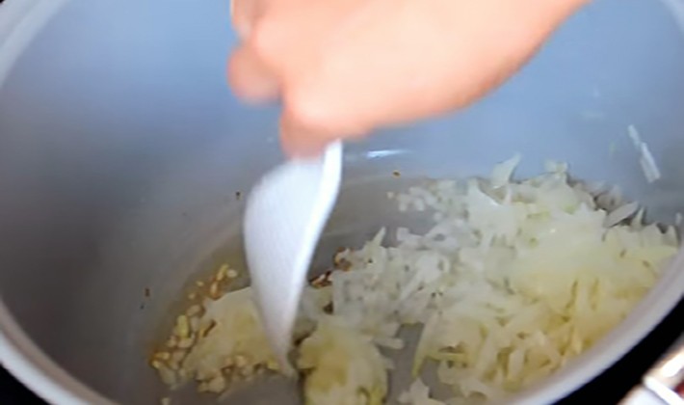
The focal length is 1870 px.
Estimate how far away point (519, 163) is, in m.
0.987
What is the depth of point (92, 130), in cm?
92.3
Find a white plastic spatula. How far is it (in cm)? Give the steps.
Pixel: (288, 237)
Edge pixels: (282, 368), (303, 160)
Apparent span = sqrt((303 - 282)^2 + (368 - 160)^2) = 209 px
Real span ≈ 9.5 cm
Distance = focal length * real span / apparent span = 1870 * 9.5 / 209 = 85.0 cm
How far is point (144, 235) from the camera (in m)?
0.965
